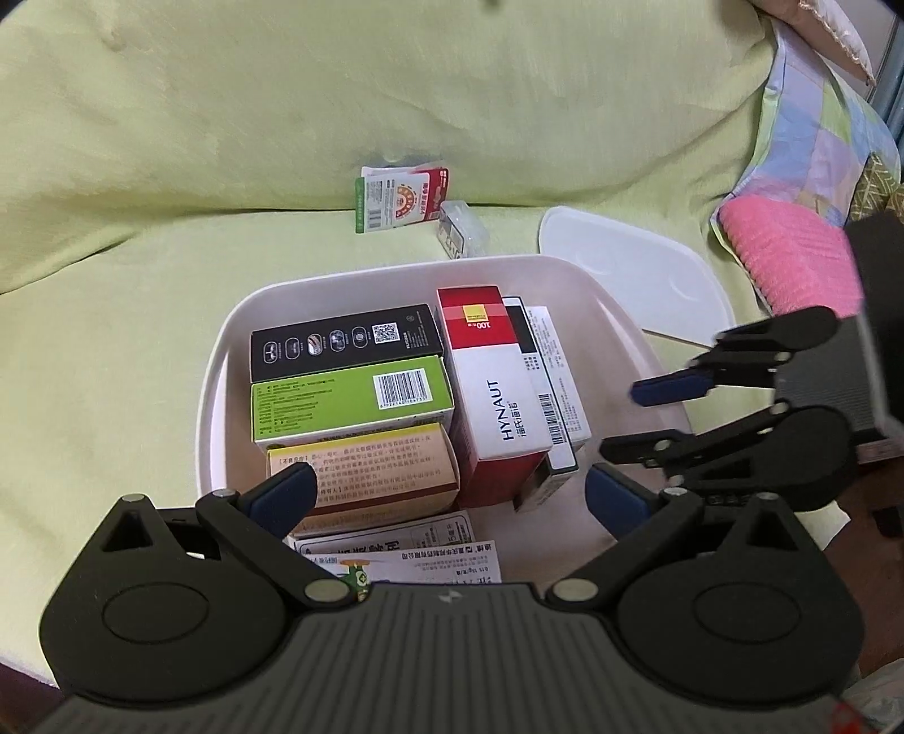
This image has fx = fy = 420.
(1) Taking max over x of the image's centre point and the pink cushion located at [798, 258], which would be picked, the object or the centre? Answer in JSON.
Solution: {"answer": "the object"}
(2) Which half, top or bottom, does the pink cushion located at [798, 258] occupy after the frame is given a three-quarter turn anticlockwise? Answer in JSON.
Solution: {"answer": "bottom"}
